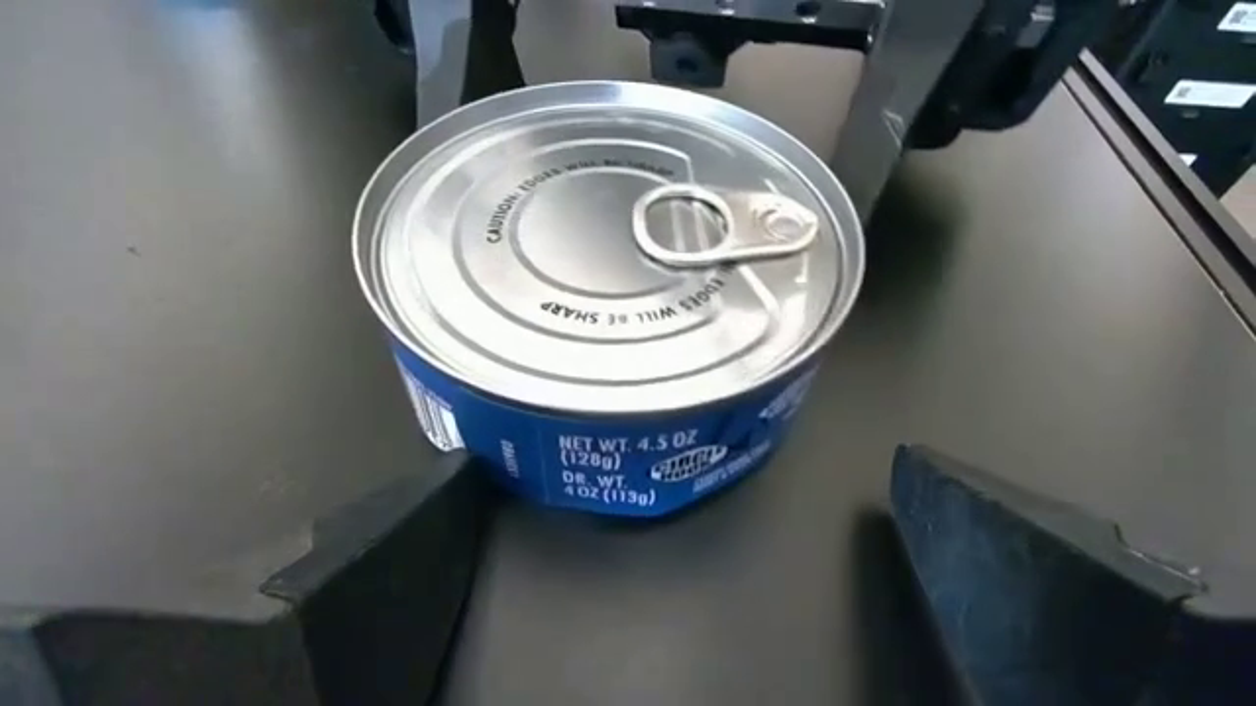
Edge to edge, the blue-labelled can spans 77 mm.
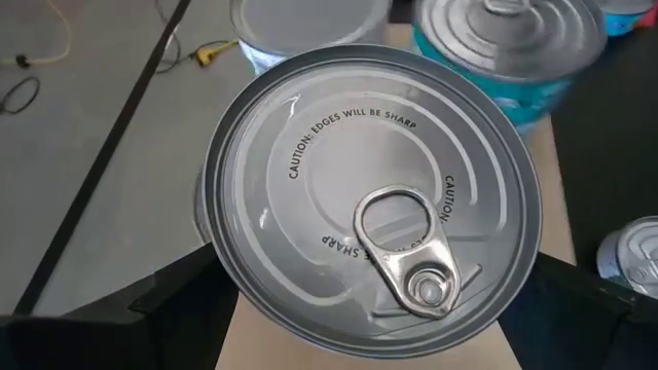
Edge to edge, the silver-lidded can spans 83 mm.
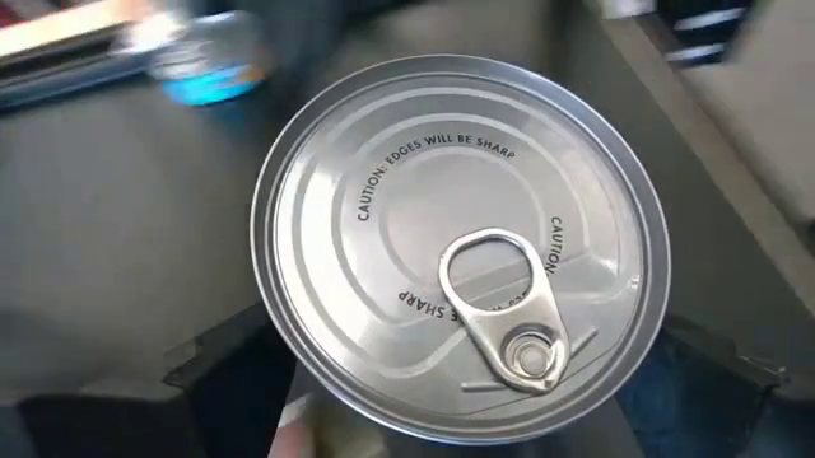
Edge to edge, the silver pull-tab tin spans 18 mm.
